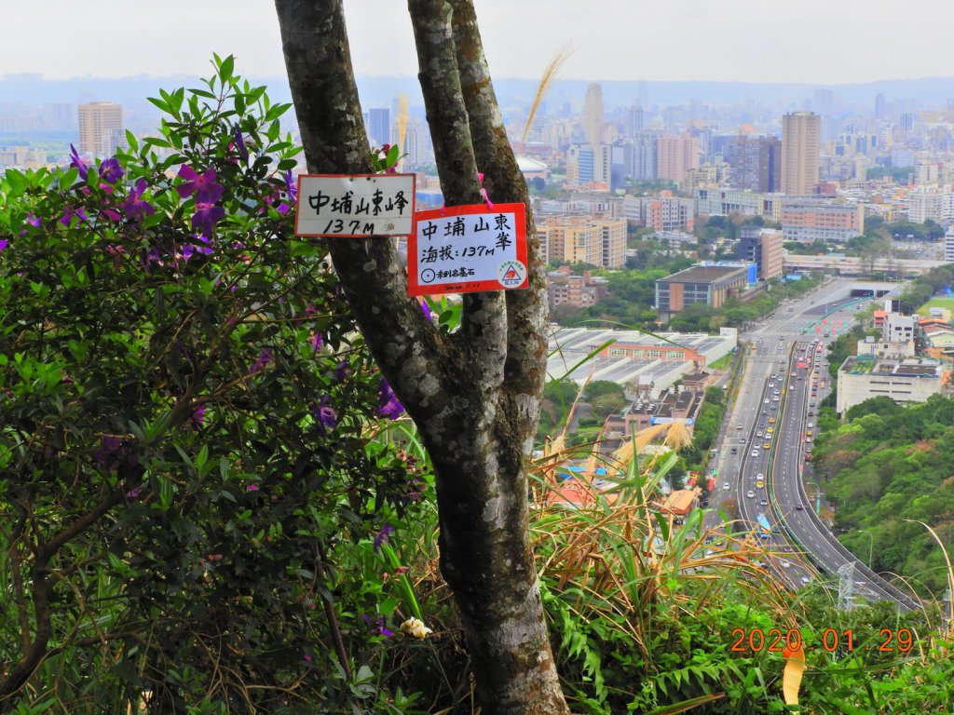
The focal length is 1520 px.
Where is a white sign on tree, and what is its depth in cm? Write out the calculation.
Pixel: (355, 205)
Endpoints: (296, 207), (413, 203)
Size in pixels = sqrt((413 - 296)^2 + (207 - 203)^2) = 117 px
Physical size ≈ 28.1 cm
Depth = focal length * physical size / size in pixels = 1520 * 28.1 / 117 = 365.1 cm
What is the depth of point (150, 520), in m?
3.626
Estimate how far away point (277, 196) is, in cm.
385.4
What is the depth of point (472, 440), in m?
3.831
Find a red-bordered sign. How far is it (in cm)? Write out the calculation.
Pixel: (468, 249)
Endpoints: (407, 261), (525, 238)
Size in pixels = sqrt((525 - 407)^2 + (261 - 238)^2) = 120 px
Physical size ≈ 29.9 cm
Depth = focal length * physical size / size in pixels = 1520 * 29.9 / 120 = 378.7 cm
